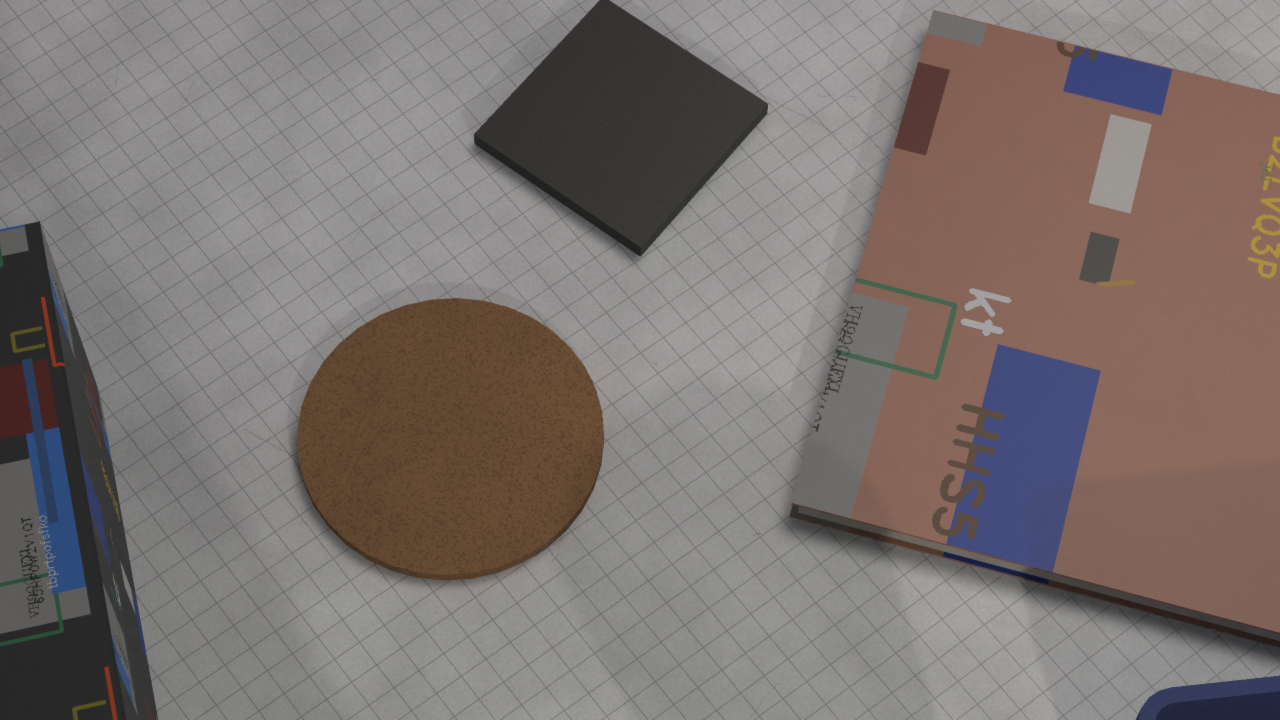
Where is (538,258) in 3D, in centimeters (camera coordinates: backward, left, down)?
(-82.1, 2.9, -2.9)

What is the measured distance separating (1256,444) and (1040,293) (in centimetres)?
7.4

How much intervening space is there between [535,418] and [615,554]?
0.150ft

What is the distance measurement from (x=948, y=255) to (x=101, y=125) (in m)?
0.25

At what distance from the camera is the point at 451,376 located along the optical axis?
79.9 cm

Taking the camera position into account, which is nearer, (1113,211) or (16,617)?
(16,617)

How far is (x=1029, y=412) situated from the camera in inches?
31.11

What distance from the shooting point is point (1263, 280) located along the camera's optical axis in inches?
31.91

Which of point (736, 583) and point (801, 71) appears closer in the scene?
point (736, 583)

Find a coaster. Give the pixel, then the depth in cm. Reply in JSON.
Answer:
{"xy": [450, 439], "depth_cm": 79.0}

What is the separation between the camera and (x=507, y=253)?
2.697 ft

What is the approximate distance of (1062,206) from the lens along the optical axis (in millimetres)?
821

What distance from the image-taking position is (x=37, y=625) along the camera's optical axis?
0.66 meters

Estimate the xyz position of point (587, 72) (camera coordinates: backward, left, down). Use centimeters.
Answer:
(-84.4, 1.6, -8.6)

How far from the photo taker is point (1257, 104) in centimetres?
83.8

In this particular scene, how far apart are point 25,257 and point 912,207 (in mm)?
259

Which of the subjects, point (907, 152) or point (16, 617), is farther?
point (907, 152)

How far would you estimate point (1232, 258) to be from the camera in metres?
0.81
